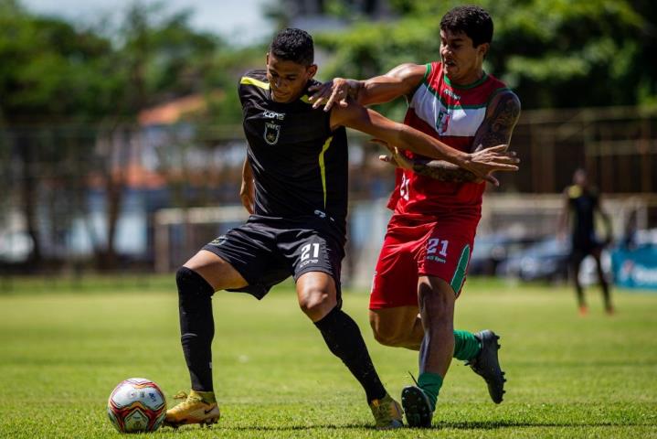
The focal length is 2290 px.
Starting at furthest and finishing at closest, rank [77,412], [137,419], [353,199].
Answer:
[353,199] > [77,412] > [137,419]

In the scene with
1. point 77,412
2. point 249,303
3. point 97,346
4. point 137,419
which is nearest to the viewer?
point 137,419

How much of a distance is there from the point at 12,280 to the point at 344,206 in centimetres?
5328

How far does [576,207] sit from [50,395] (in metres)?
23.6

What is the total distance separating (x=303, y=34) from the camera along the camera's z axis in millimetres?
13422

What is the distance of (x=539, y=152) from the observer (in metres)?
77.6

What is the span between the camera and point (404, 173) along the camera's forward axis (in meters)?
15.0

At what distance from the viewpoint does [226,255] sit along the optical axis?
13.7 m

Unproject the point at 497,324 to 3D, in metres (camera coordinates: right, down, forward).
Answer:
(2.50, 1.55, 33.97)

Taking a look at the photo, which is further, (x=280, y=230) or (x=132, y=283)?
(x=132, y=283)

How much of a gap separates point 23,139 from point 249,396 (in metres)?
50.5

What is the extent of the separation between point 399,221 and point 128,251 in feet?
189

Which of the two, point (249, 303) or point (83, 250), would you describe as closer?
point (249, 303)

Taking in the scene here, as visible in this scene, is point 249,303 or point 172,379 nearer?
point 172,379

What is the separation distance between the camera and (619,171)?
77312 millimetres

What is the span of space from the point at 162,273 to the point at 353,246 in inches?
309

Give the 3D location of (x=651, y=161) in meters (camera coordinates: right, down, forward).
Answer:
(10.65, -1.92, 75.75)

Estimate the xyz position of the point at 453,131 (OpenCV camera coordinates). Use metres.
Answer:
(0.79, -0.55, 14.41)

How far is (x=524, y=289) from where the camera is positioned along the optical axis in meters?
60.0

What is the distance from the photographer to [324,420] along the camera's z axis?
14234 millimetres

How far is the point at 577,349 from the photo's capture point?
84.2 ft

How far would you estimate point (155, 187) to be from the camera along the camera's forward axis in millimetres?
68937

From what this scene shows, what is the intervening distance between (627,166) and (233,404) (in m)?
61.6
